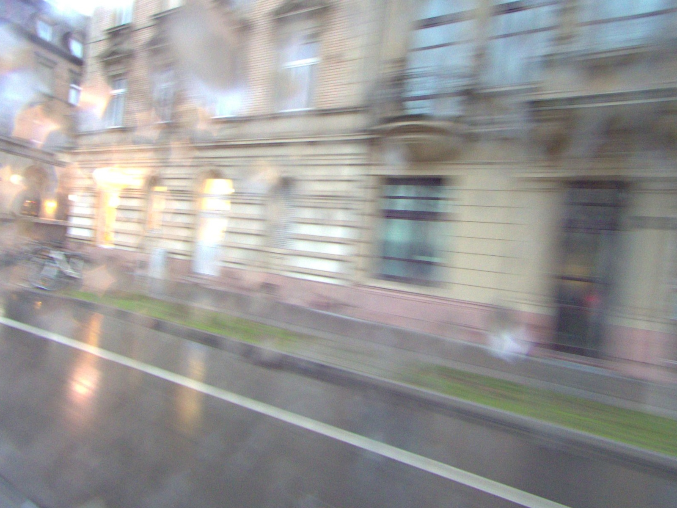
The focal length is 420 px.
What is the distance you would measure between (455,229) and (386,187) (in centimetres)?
231

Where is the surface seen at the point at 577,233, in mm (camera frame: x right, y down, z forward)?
(4862, -394, 8822)

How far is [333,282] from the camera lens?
36.4ft

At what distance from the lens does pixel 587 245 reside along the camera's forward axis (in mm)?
8745

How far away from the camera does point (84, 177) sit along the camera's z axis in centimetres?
1700

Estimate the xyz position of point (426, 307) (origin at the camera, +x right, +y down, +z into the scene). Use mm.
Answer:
(2000, 1194, 9690)

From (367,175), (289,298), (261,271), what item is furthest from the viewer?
(261,271)

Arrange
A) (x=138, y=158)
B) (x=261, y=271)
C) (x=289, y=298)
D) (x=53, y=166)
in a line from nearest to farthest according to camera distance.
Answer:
(x=289, y=298) < (x=261, y=271) < (x=138, y=158) < (x=53, y=166)

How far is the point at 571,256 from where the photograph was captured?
349 inches

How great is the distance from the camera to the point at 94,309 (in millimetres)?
8706

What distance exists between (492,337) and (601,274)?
2.41 m

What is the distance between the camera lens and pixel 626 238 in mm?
8472

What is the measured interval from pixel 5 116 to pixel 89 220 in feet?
52.8

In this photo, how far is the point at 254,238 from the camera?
1250cm

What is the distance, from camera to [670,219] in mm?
7656

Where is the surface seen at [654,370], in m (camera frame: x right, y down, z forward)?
(5.42, 1.93, 7.46)

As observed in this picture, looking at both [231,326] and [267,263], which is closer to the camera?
[231,326]

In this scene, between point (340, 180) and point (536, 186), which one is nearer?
point (536, 186)

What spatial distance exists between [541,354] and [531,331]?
0.52 metres

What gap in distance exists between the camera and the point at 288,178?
1223cm

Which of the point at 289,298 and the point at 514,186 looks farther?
the point at 289,298

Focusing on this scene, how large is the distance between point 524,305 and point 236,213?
845cm

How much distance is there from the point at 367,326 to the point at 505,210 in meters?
3.83
